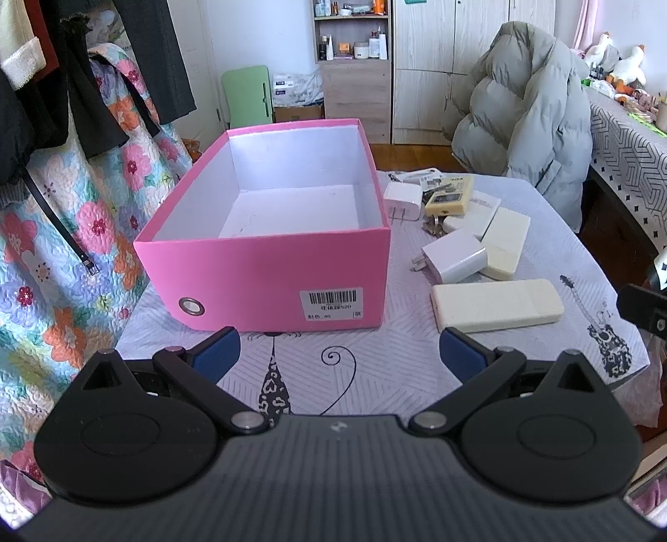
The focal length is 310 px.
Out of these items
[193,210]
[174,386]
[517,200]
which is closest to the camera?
[174,386]

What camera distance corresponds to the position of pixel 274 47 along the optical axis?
185.5 centimetres

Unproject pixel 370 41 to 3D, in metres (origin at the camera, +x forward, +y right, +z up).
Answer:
(1.650, 0.223, 1.397)

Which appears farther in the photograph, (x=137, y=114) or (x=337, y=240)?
(x=137, y=114)

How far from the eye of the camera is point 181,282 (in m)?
0.24

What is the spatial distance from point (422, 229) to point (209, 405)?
1.181 feet

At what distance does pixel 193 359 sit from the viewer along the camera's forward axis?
9.6 cm

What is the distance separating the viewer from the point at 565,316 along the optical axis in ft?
0.85

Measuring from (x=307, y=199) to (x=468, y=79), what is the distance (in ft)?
3.72

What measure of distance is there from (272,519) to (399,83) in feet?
6.97

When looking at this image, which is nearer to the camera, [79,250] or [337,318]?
[337,318]

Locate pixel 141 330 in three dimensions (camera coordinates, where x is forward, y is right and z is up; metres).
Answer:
(0.277, -0.207, -0.077)

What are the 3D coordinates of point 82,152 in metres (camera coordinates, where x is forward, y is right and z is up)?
(0.631, -0.726, 0.300)

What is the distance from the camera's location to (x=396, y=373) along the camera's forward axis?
23.6cm

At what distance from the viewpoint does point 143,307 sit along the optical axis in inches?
11.83

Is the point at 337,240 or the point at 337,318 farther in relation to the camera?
the point at 337,318

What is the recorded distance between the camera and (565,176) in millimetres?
738

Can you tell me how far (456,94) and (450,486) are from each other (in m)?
1.51

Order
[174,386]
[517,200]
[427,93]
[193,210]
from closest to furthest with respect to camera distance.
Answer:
[174,386], [193,210], [517,200], [427,93]

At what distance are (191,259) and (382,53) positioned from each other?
201.2cm

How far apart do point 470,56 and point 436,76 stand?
28.5cm

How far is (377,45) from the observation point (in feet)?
5.42

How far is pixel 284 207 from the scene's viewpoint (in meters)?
0.44
